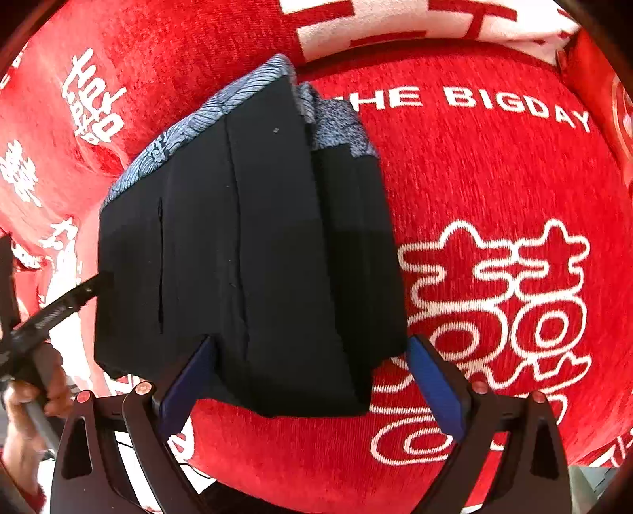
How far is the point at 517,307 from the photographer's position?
10.2 centimetres
